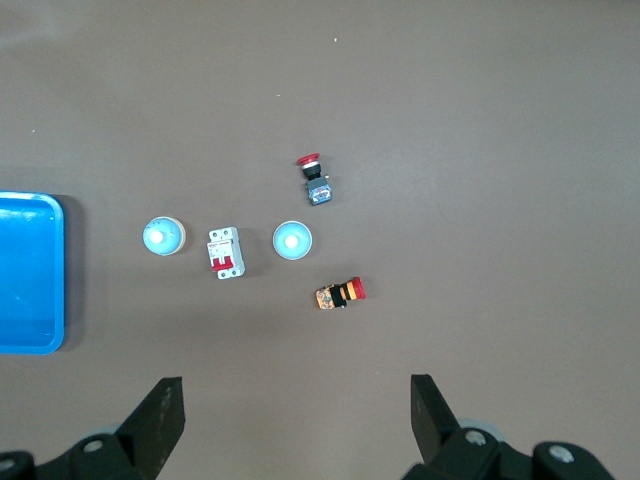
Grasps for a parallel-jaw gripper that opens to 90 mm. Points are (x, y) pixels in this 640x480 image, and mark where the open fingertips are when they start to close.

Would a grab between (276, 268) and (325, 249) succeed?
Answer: No

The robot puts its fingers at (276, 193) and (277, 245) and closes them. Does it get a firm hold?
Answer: No

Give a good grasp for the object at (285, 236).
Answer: [[274, 223], [311, 255]]

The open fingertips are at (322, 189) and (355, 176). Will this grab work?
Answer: No

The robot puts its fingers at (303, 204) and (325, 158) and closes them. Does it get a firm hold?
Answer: Yes

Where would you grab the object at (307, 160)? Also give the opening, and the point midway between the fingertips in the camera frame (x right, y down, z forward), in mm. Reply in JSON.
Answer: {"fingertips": [[300, 185], [331, 174]], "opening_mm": 54, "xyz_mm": [-11, -100, 633]}

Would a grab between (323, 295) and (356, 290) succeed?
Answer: No

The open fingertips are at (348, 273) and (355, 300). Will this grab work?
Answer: Yes

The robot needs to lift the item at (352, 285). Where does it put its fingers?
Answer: [[334, 276], [345, 308]]

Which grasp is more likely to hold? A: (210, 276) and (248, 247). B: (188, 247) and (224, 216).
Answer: A

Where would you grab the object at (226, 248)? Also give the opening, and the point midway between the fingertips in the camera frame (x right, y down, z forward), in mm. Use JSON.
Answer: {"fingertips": [[208, 256], [244, 249]], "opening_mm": 58, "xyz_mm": [-151, 18, 609]}

